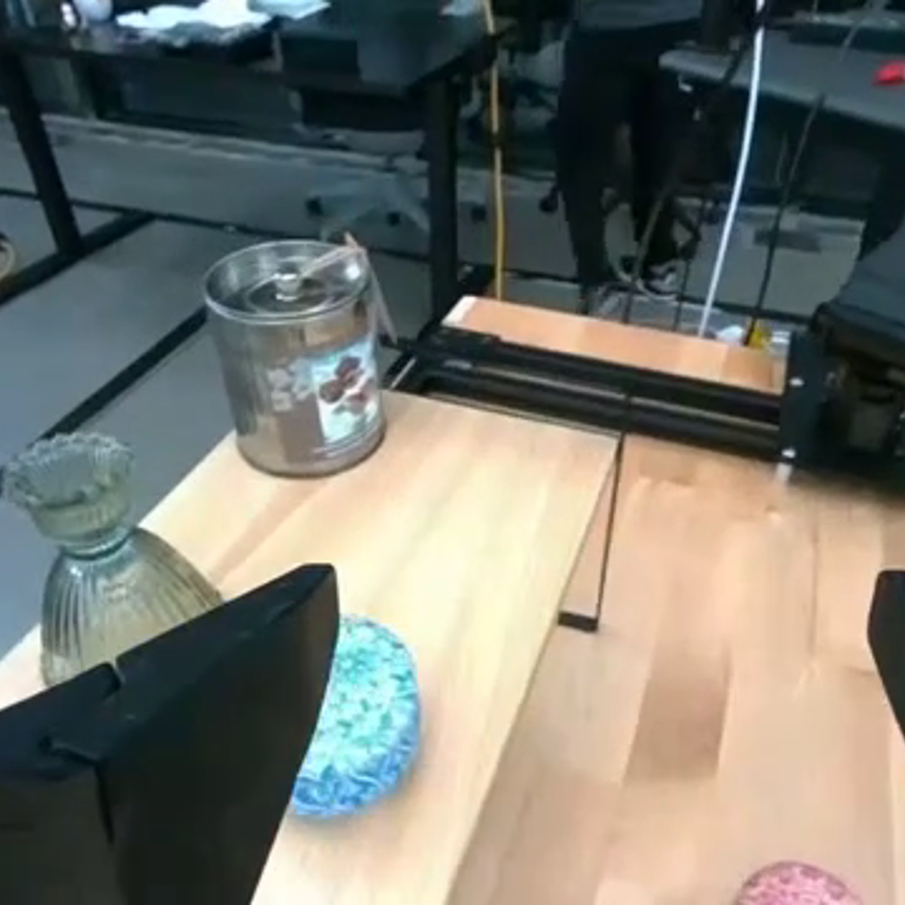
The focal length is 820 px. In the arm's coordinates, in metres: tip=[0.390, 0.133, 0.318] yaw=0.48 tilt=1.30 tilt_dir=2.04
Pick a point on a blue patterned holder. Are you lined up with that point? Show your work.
Blue patterned holder: pixel (363, 740)
Going straight down, the gripper lands: below the picture
Error right in the picture: about -0.054 m
Error up in the picture: about 0.074 m
Picture right, in the arm's axes = (cos(yaw), sin(yaw)) = (cos(0.48), sin(0.48)) = (0.887, 0.462)
Picture up, in the arm's axes = (-sin(yaw), cos(yaw)) = (-0.462, 0.887)
Move = error right * picture right + error up * picture up = -0.054 * (0.887, 0.462) + 0.074 * (-0.462, 0.887) = (-0.082, 0.041) m
New position = tip + move = (0.390, 0.133) + (-0.082, 0.041) = (0.308, 0.174) m
Length of the move = sqrt((-0.082)^2 + 0.041^2) = 0.092 m
Lined up (within 0.02 m)? 0.092 >= 0.02, so no
